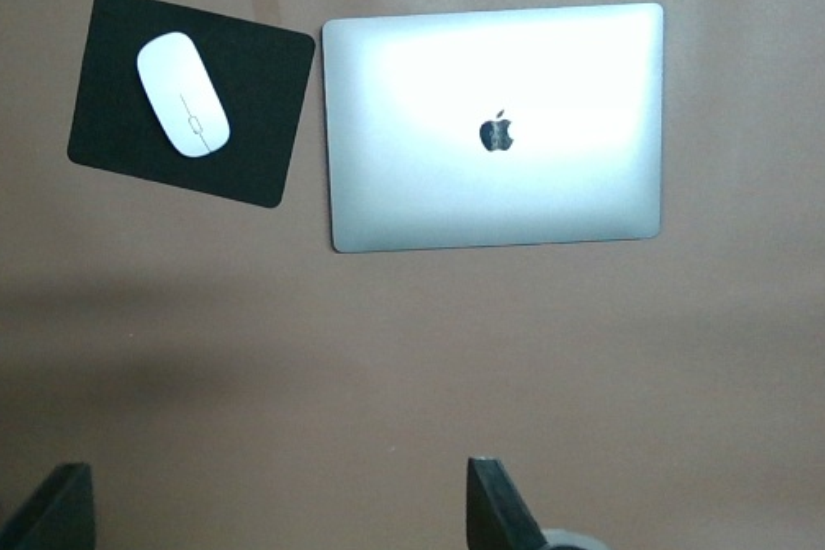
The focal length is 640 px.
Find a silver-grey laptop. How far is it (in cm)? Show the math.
Location: (486, 128)
Opposite edges: (327, 136), (661, 120)
Apparent size = sqrt((661 - 327)^2 + (136 - 120)^2) = 334 px
True size: about 30.2 cm
Distance = focal length * true size / apparent size = 640 * 30.2 / 334 = 57.9 cm
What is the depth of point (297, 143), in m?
0.590
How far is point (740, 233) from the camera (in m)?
0.587
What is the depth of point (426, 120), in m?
0.576
